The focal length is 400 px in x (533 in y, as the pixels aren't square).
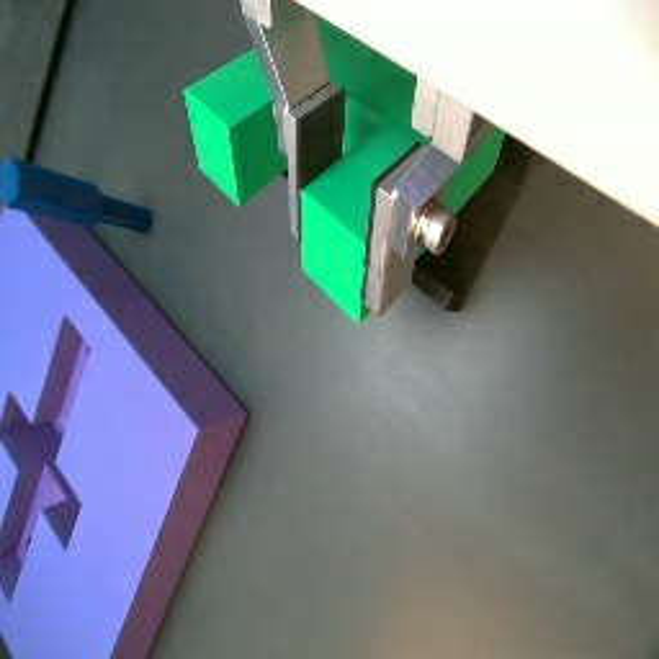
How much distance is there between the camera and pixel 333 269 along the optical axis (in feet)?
0.500

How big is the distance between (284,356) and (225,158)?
0.390ft

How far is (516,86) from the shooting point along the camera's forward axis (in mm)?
67

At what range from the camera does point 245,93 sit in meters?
0.178

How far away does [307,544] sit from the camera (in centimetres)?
26.6

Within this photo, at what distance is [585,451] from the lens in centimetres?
20.0

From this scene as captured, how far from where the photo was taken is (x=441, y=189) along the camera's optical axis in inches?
4.66

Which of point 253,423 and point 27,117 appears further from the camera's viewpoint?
point 27,117

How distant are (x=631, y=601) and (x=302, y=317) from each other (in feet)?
0.677

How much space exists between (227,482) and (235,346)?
0.075m

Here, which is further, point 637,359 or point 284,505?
point 284,505

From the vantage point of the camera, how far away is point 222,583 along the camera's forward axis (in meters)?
0.295

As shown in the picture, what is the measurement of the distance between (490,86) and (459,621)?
22.5 centimetres

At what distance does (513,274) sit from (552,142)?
159 millimetres

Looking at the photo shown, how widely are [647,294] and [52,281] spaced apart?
0.365 meters

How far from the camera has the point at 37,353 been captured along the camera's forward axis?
0.983 ft

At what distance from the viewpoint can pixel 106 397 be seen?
268 millimetres

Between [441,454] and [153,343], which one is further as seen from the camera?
[153,343]

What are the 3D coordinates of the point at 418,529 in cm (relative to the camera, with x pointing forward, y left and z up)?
(23.5, -5.7, -8.6)

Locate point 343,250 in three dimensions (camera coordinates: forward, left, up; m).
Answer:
(0.144, -0.008, 0.022)

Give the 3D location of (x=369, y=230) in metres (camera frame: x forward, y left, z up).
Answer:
(0.134, -0.016, 0.025)

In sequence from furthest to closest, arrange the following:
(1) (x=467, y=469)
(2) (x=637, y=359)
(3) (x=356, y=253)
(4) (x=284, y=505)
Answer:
(4) (x=284, y=505) → (1) (x=467, y=469) → (2) (x=637, y=359) → (3) (x=356, y=253)

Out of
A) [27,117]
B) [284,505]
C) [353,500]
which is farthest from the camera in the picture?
[27,117]
